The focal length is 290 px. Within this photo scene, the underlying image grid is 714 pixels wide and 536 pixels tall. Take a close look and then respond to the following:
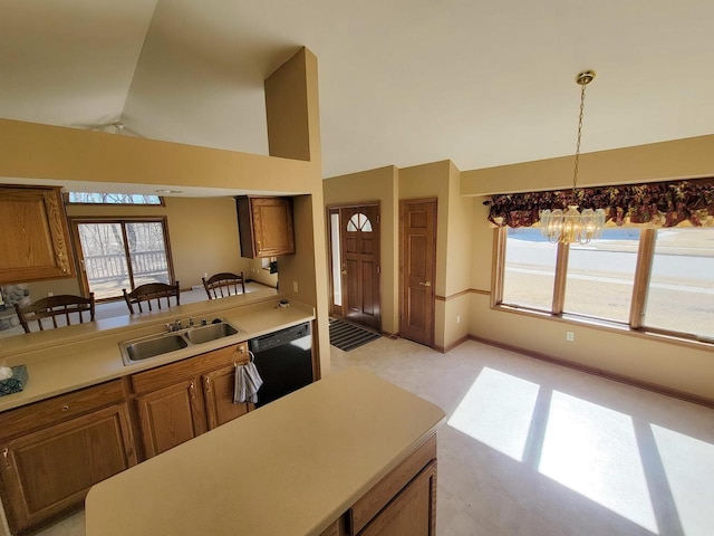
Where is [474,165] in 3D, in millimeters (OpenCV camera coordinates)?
(1444, -1252, 3598)

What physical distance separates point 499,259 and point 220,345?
11.6 feet

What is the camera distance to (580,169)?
9.62ft

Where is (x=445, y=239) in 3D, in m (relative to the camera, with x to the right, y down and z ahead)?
(1.14, -0.36, 3.76)

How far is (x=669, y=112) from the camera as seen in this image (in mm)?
2150

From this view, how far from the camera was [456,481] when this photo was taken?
204 centimetres

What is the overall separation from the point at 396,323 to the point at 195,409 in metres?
2.96

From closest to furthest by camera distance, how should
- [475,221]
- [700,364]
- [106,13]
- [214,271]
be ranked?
[106,13], [700,364], [475,221], [214,271]

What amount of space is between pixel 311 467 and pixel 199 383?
4.72 feet

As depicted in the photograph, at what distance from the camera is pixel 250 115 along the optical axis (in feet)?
10.7

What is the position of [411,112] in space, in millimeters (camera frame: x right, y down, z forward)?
(502, -1444, 2721)

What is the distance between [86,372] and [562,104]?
376 centimetres

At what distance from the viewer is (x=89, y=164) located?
1603mm

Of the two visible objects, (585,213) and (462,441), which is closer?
(585,213)

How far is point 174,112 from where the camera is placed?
11.3 feet

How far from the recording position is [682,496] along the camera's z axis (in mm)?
1892

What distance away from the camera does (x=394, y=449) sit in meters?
1.11

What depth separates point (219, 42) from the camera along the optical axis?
2.16m

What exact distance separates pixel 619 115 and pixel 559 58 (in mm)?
881

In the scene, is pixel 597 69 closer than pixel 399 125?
Yes

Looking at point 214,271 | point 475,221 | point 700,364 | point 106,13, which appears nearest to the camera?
point 106,13

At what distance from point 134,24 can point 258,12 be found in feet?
3.13
